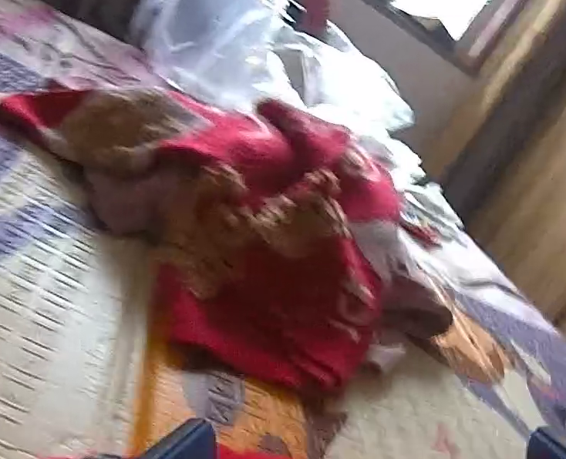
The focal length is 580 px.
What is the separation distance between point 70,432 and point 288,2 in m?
1.290

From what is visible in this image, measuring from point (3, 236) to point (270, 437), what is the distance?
22.4 centimetres

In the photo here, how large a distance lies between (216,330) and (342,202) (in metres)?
0.207

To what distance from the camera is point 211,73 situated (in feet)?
3.698

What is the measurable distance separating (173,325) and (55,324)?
0.086 meters

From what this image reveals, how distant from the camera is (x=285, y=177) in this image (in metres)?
0.519

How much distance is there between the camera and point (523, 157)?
197.8 cm

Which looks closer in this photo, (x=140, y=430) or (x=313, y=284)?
(x=140, y=430)

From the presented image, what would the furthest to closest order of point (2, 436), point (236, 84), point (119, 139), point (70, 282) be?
point (236, 84) → point (119, 139) → point (70, 282) → point (2, 436)

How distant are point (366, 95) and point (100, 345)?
1235 millimetres

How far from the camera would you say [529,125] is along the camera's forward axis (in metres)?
2.002

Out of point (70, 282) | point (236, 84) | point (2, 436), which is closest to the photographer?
point (2, 436)

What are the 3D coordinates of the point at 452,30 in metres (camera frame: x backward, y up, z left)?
(-2.187, 0.835, -0.664)

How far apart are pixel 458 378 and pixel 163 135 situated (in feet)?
1.170

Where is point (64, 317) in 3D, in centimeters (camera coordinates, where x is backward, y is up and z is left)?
(-33.0, -5.0, 13.5)

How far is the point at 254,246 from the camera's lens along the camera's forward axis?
441 mm

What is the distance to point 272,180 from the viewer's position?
0.502m

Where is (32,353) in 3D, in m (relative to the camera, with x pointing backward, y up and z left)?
(-0.288, -0.063, 0.139)

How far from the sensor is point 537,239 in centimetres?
172.2

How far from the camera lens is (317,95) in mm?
1413

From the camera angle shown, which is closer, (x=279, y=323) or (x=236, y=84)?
(x=279, y=323)

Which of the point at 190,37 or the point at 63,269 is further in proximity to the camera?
the point at 190,37

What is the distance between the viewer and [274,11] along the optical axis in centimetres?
120.5
